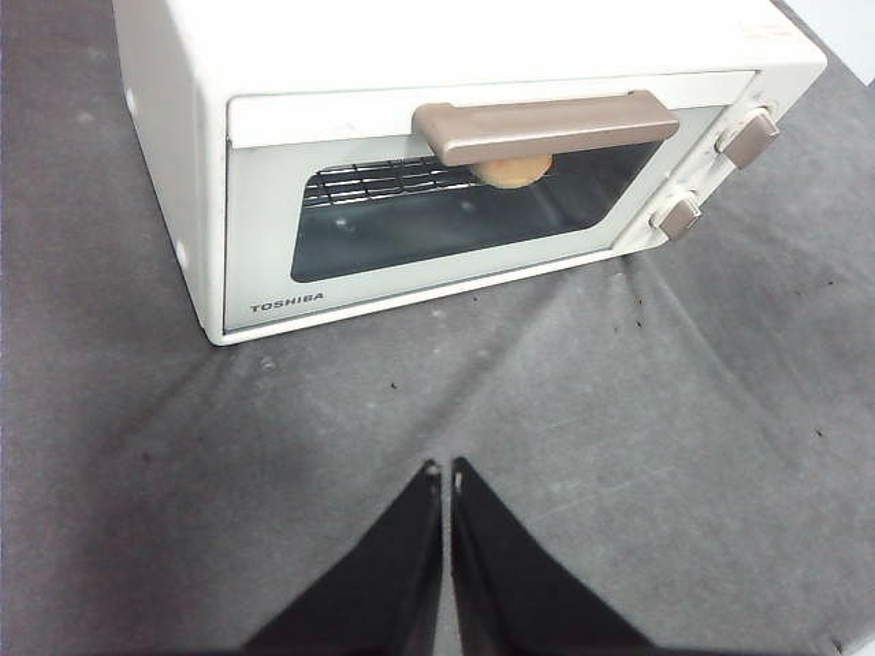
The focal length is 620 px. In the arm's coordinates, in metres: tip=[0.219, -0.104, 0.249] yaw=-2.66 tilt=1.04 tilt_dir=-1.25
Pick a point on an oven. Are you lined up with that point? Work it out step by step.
Oven: pixel (451, 152)
Where the gripper would land, going straight down: below the picture
Gap right in the picture ≈ 0.011 m
Gap up in the picture ≈ 0.148 m
Picture right, in the arm's axes = (cos(yaw), sin(yaw)) = (cos(-2.66), sin(-2.66)) = (-0.886, -0.463)
Picture up, in the arm's axes = (-sin(yaw), cos(yaw)) = (0.463, -0.886)
Move = gap right × picture right + gap up × picture up = 0.011 × (-0.886, -0.463) + 0.148 × (0.463, -0.886) = (0.059, -0.136) m
Goal = tip + move = (0.219, -0.104) + (0.059, -0.136) = (0.278, -0.240) m
Distance to move = √(0.059² + (-0.136)²) = 0.148 m
Lined up (within 0.02 m)? 0.148 ≥ 0.02, so no
